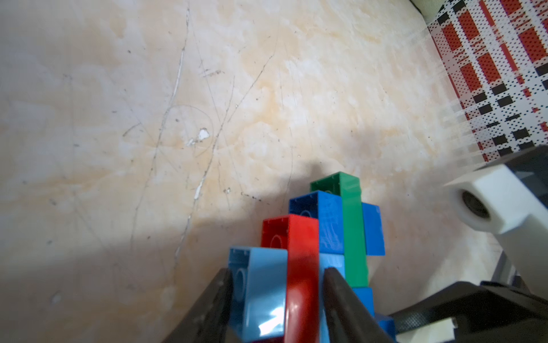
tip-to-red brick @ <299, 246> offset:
Right 1.1 cm, then up 1.5 cm, then forward 0.5 cm.
